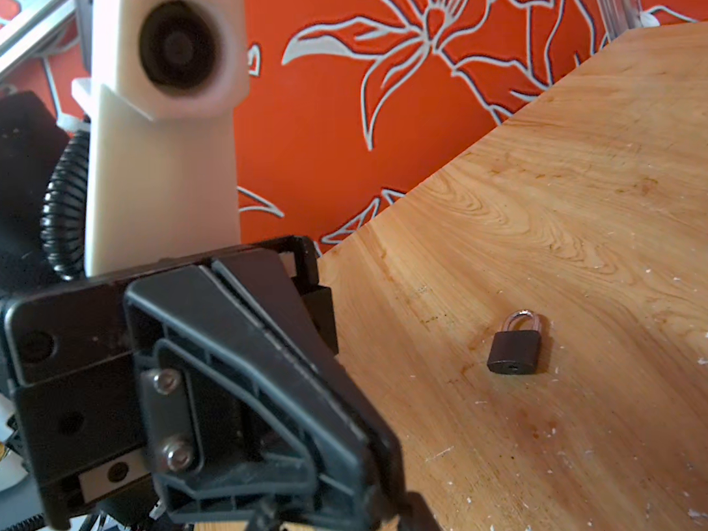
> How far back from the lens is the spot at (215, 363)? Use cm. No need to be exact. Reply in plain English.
Estimated at 10 cm.
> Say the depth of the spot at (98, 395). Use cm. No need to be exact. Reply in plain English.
I'd estimate 12 cm.
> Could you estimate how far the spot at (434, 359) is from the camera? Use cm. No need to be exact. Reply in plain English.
Maybe 36 cm.
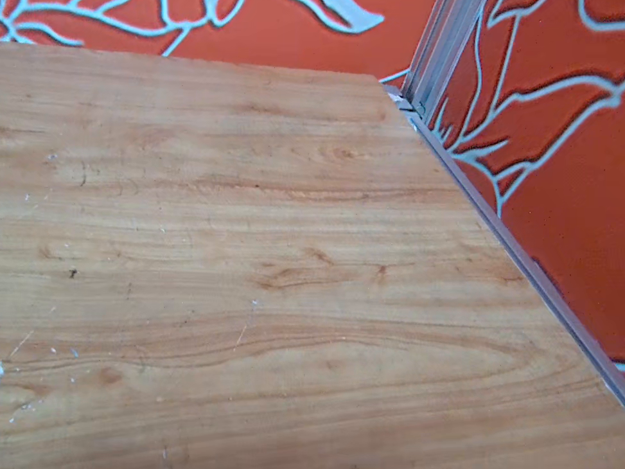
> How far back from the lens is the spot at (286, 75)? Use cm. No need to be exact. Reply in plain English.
Estimated at 46 cm.
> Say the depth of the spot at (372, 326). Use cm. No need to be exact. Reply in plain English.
I'd estimate 25 cm.
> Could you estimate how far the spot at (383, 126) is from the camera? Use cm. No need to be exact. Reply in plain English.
Maybe 42 cm.
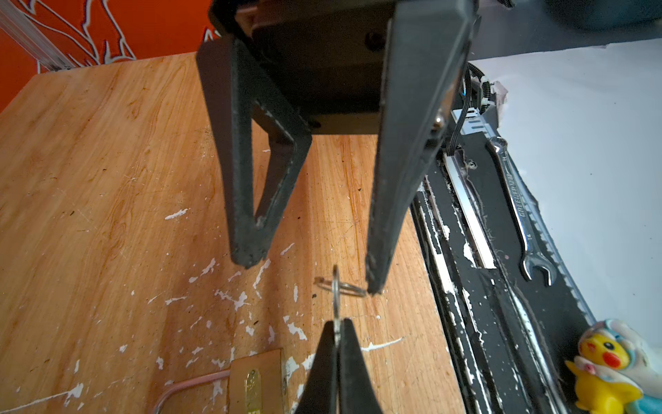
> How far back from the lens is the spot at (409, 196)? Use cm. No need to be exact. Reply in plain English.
Estimated at 8 cm.
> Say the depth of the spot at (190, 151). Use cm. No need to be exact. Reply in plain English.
I'd estimate 35 cm.
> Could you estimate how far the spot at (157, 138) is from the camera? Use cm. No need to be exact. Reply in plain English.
Maybe 37 cm.
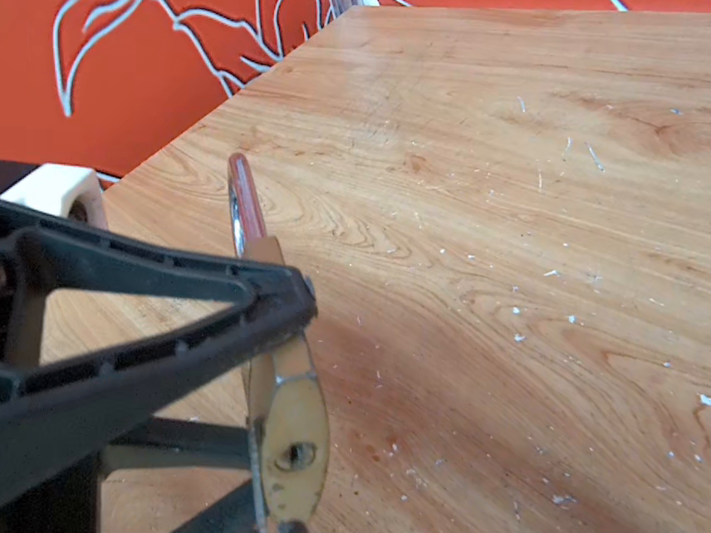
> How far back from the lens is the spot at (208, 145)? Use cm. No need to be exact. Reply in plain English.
Estimated at 56 cm.
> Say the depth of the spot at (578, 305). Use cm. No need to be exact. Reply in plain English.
I'd estimate 32 cm.
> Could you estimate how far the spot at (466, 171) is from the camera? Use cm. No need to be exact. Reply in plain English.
Maybe 42 cm.
